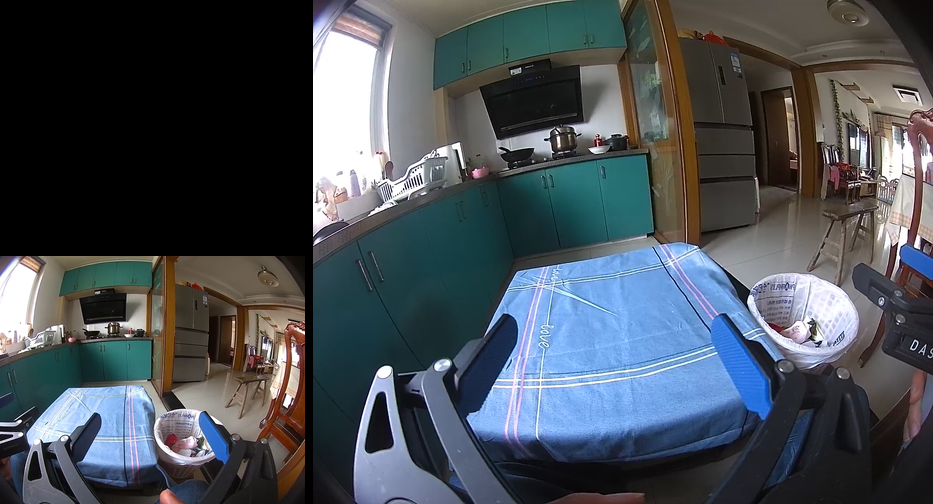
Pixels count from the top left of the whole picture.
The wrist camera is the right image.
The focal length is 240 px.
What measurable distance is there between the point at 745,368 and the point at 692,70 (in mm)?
2154

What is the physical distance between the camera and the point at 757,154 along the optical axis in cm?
404.8

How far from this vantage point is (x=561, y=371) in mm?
328

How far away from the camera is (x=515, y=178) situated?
5.737 feet

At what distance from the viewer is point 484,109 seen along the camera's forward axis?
1.882m

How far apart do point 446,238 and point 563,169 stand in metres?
1.130

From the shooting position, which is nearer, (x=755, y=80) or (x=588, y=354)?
(x=588, y=354)

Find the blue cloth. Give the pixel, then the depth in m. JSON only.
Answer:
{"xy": [623, 341], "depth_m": 0.379}

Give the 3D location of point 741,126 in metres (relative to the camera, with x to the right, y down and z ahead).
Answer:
(1.154, -1.108, 1.730)

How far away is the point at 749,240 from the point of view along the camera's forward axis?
71.63 inches

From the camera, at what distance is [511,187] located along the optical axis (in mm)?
1765

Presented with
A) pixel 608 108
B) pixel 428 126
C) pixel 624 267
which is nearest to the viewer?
pixel 624 267

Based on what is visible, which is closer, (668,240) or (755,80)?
(668,240)

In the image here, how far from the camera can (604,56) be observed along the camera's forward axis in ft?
5.583

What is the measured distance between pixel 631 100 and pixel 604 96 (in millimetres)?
329

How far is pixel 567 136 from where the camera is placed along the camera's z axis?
6.243 ft

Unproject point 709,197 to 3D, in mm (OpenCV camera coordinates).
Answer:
(831, -446, 1908)

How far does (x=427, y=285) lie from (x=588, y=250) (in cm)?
141.6
